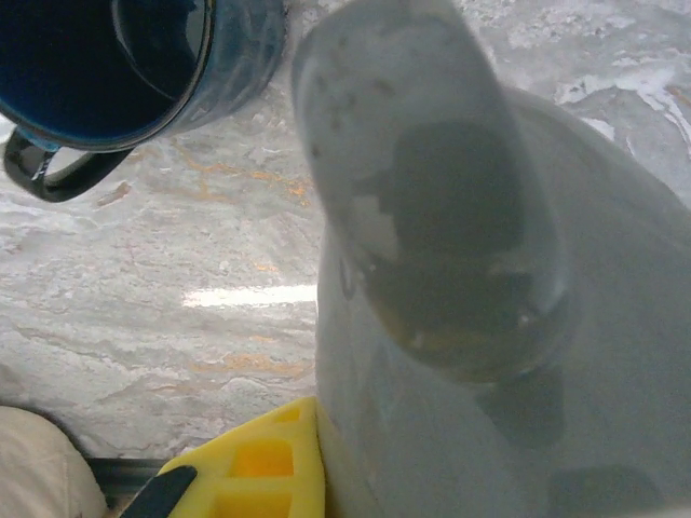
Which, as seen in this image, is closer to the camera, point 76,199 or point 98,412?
point 76,199

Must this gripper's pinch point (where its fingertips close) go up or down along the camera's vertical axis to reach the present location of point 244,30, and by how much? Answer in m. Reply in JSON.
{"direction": "up", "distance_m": 0.109}

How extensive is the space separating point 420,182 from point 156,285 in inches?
6.52

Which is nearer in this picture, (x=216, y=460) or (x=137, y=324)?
(x=216, y=460)

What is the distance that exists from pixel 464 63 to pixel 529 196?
0.213ft

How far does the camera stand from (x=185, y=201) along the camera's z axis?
225 millimetres

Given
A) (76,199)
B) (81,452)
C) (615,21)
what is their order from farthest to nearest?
(81,452) → (76,199) → (615,21)

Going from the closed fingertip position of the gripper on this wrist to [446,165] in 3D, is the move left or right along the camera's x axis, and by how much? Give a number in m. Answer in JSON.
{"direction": "right", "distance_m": 0.042}

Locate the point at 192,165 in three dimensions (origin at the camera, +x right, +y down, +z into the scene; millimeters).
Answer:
(-79, -48, 216)

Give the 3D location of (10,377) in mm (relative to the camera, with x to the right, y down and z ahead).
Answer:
(-237, 83, 294)

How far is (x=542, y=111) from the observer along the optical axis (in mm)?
185

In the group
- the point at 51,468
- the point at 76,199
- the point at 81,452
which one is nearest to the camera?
the point at 76,199

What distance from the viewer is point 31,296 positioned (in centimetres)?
26.3

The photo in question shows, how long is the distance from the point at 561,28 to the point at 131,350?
0.292 meters

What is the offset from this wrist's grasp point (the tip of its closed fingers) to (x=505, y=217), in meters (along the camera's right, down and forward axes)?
(0.068, -0.054, 0.089)

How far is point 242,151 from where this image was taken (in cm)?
21.0

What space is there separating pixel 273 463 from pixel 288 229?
0.161 meters

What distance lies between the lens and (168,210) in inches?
8.98

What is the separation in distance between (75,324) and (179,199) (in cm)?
12.0

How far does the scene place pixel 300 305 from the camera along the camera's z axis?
0.241 meters

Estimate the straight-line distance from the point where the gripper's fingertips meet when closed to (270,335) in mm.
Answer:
165

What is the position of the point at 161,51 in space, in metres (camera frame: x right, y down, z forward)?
(-0.086, -0.096, 0.193)

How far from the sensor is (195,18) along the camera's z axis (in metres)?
0.188

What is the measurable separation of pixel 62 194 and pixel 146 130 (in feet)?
0.198

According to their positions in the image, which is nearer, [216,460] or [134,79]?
[216,460]

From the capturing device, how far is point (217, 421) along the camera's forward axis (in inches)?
11.20

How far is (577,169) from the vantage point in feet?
0.609
